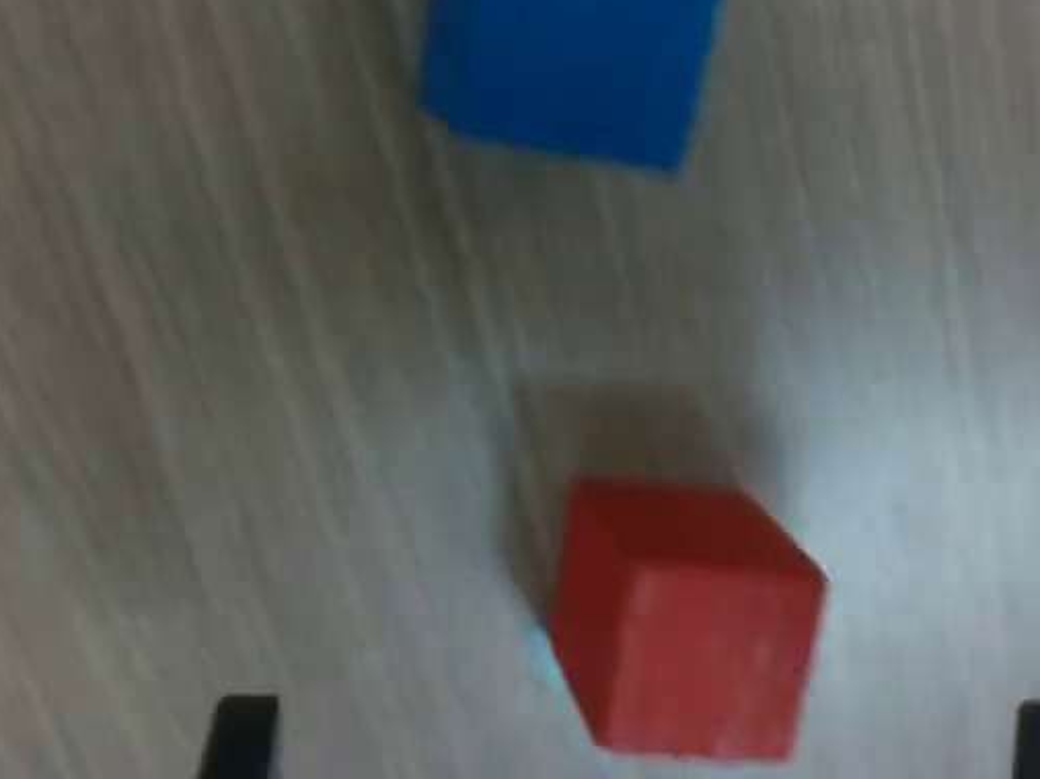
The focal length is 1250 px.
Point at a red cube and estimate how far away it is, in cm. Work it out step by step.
Location: (685, 619)
Opposite edges: (555, 608), (814, 637)
Apparent size = sqrt((814 - 555)^2 + (637 - 608)^2) = 261 px
Physical size ≈ 3.4 cm
Depth = focal length * physical size / apparent size = 1250 * 3.4 / 261 = 16.3 cm
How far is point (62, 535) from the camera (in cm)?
16.5
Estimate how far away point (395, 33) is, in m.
0.152
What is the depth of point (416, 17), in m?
0.152
